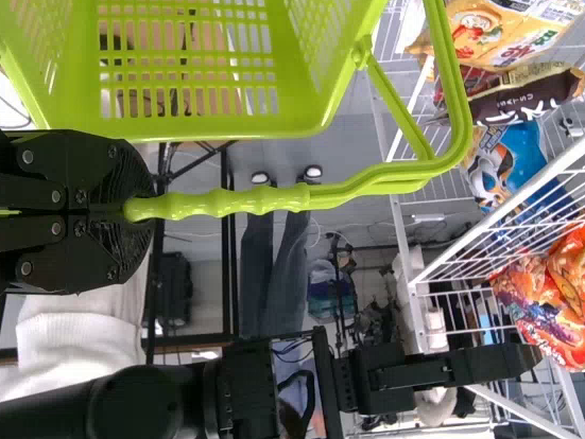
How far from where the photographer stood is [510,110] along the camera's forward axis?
1.962 feet

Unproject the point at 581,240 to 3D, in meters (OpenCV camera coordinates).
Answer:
(0.389, 0.028, 0.556)

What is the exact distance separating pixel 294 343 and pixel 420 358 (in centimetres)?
11.0

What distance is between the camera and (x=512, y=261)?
72.2 centimetres

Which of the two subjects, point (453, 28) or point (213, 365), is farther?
point (453, 28)

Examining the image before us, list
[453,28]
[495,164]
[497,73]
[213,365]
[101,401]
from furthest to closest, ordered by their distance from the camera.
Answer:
1. [495,164]
2. [497,73]
3. [453,28]
4. [213,365]
5. [101,401]

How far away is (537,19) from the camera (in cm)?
46.4

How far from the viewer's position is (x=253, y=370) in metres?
0.361

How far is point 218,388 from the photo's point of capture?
0.355 m

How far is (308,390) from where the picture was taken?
36.1cm

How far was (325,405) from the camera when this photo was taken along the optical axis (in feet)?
1.150

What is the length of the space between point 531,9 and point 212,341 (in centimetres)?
157.7

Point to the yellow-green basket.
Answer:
(184, 121)

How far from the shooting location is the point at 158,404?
31.9 cm

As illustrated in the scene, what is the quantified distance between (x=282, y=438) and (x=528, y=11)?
1.655 ft

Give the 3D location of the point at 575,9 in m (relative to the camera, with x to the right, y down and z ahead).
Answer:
(0.318, -0.237, 0.458)

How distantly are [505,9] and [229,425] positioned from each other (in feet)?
1.646

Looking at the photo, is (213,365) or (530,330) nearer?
(213,365)
